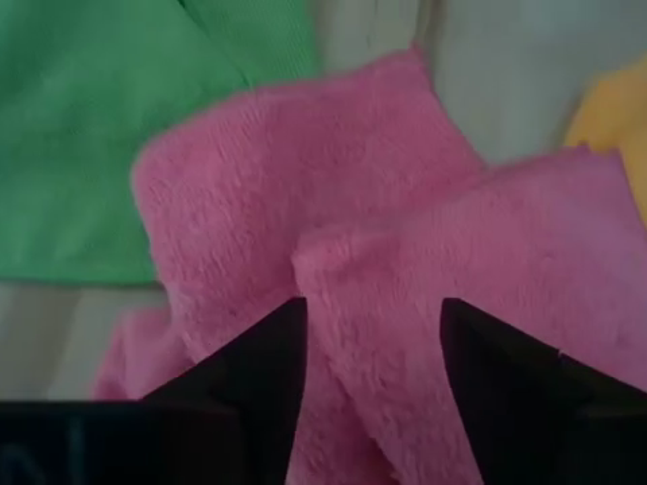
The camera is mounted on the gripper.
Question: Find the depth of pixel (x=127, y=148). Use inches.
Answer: Approximately 7.2 in.

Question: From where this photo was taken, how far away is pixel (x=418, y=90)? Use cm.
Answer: It's 19.5 cm away.

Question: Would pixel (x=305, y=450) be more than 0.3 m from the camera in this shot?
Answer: no

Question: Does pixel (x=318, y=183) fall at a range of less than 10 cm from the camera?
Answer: no

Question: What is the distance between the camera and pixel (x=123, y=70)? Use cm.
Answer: Looks like 18.0 cm.

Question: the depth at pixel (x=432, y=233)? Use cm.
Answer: About 14.6 cm.

